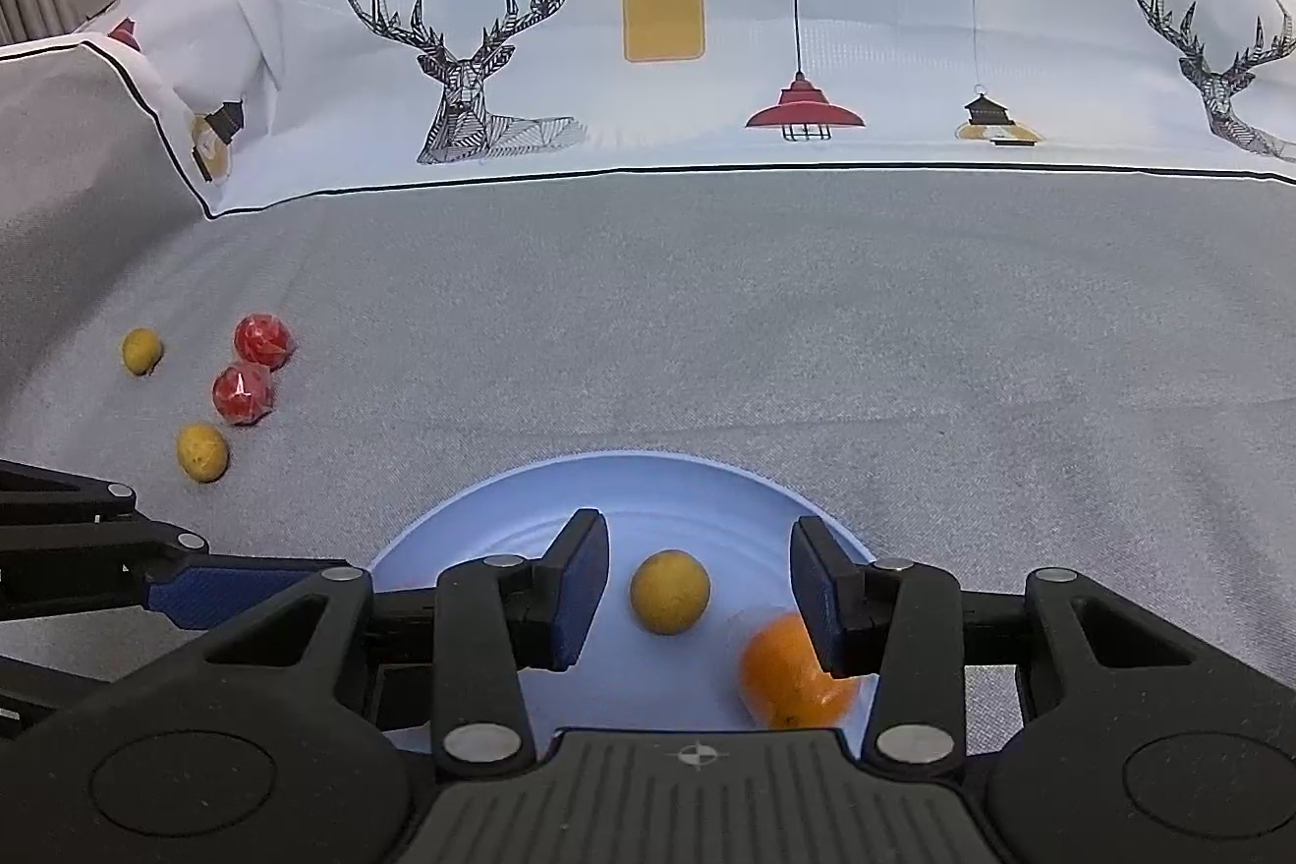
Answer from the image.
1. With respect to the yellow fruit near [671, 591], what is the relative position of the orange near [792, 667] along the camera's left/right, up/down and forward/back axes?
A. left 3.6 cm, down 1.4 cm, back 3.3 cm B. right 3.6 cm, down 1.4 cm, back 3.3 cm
B
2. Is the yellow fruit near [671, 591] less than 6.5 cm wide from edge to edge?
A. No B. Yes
B
